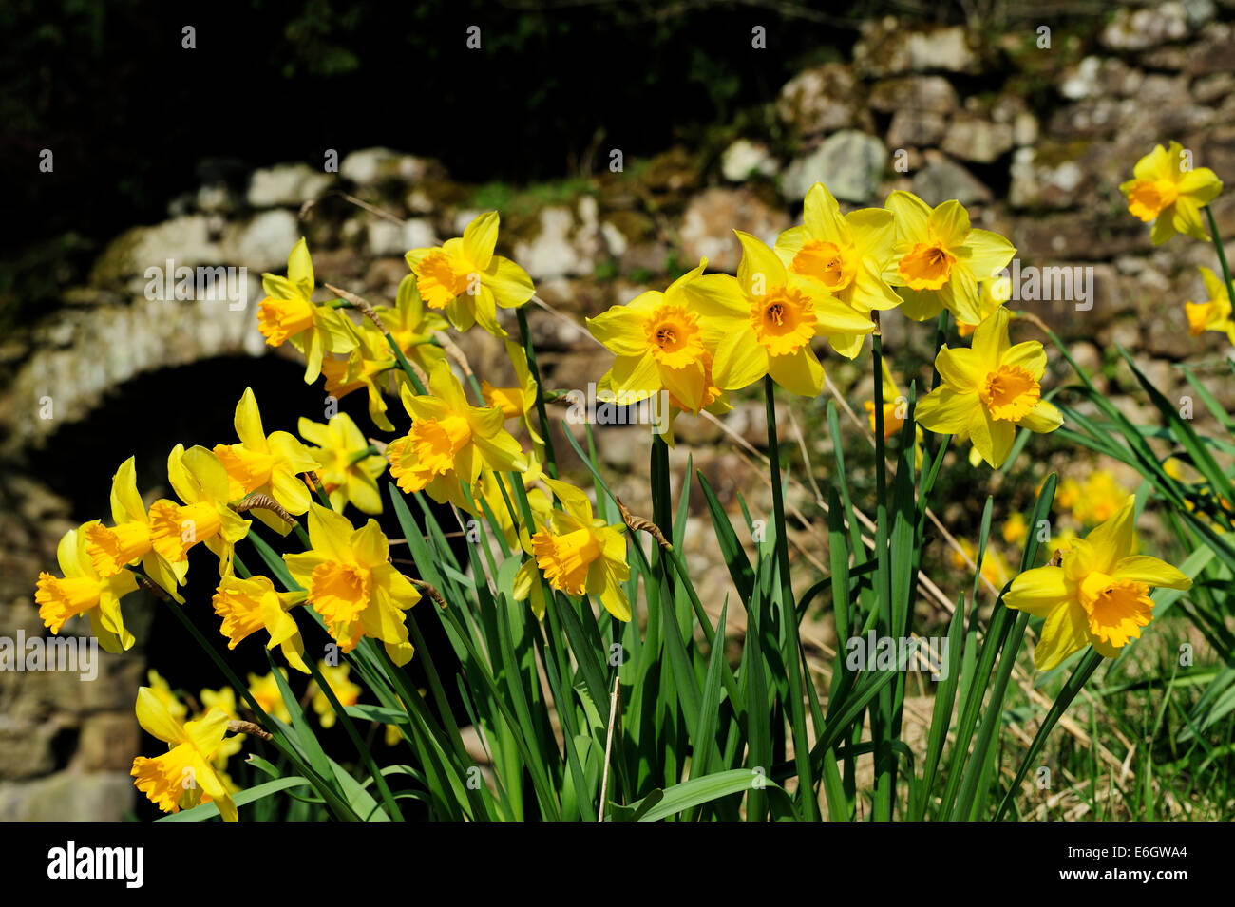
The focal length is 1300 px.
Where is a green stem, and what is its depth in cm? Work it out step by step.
Position in the image: (882, 593)
Edge pixels: (878, 337), (885, 819)
Apparent size = √((885 − 878)² + (819 − 337)²) = 482 px
True size ≈ 26.0 cm
Depth = focal length × true size / apparent size = 1300 × 26.0 / 482 = 70.1 cm
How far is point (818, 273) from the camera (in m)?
0.647
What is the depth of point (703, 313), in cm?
62.8
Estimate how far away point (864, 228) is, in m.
0.652
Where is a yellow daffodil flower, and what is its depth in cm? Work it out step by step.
Position in the image: (1093, 592)
Edge pixels: (1034, 652), (1148, 557)
Apparent size = √((1148 − 1034)² + (652 − 557)²) = 148 px
True size ≈ 7.2 cm
Depth = focal length × true size / apparent size = 1300 × 7.2 / 148 = 63.2 cm
